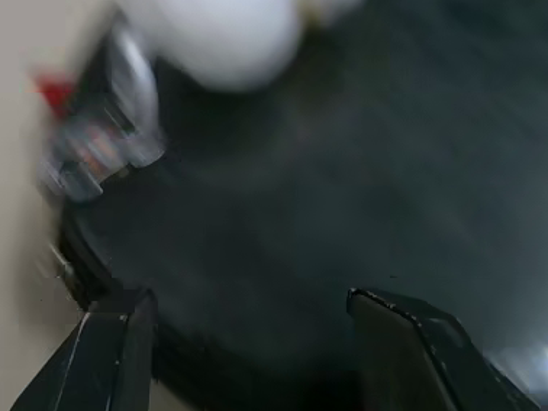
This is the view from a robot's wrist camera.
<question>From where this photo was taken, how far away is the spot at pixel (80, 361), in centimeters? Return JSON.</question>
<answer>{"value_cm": 6.9}</answer>
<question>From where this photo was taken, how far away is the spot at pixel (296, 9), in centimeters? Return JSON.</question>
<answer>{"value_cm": 15.3}</answer>
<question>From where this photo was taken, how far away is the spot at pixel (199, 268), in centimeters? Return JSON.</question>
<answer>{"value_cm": 12.7}</answer>
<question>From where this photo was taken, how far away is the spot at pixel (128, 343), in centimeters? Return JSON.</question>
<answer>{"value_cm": 7.5}</answer>
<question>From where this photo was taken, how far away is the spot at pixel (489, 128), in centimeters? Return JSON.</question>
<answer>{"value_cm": 15.5}</answer>
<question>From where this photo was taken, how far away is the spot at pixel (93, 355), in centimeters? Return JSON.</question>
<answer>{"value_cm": 7.0}</answer>
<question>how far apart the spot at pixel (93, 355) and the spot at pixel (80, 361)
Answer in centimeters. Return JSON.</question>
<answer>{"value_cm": 0.2}</answer>
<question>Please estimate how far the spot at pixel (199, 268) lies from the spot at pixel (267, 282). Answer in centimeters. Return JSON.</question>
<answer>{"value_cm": 1.6}</answer>
